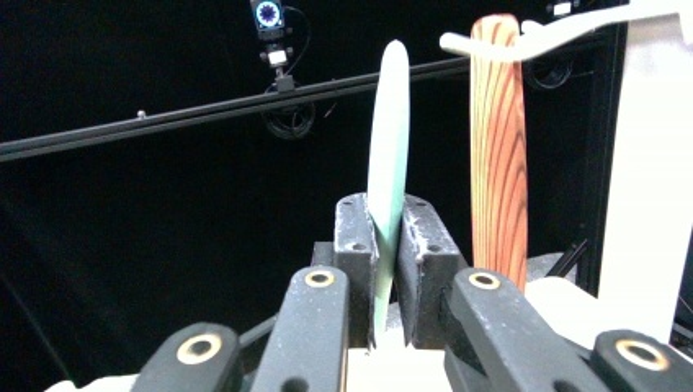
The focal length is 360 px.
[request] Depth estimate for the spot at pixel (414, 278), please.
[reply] 8.0 cm
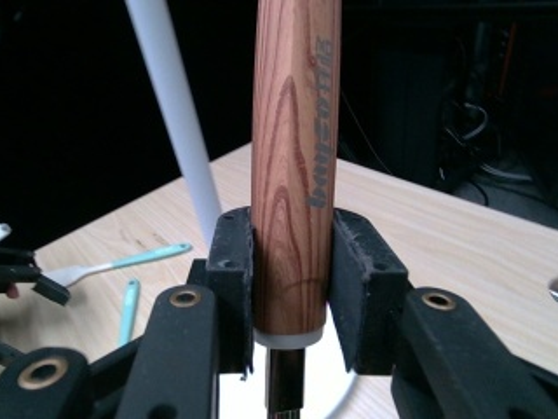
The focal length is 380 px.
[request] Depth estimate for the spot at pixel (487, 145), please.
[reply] 171.2 cm
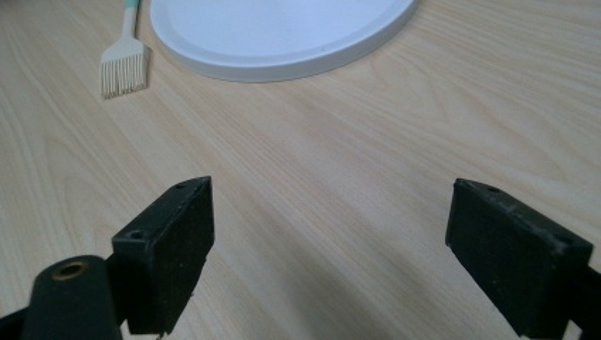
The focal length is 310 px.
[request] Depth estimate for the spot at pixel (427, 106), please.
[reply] 16.5 cm
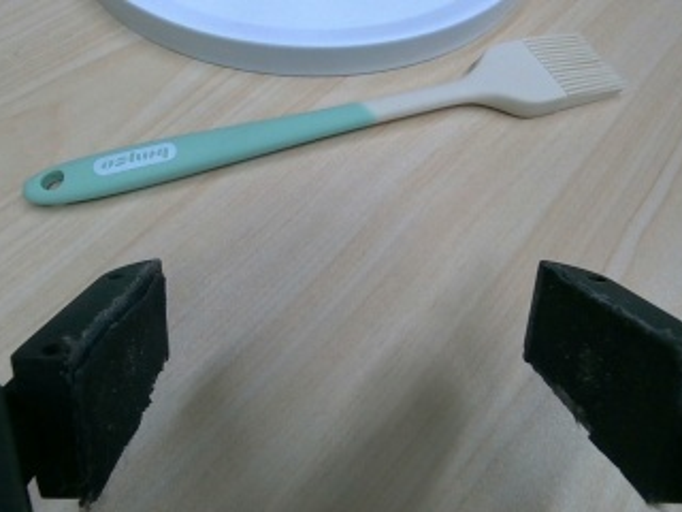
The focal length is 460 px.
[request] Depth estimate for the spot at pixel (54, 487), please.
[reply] 6.3 cm
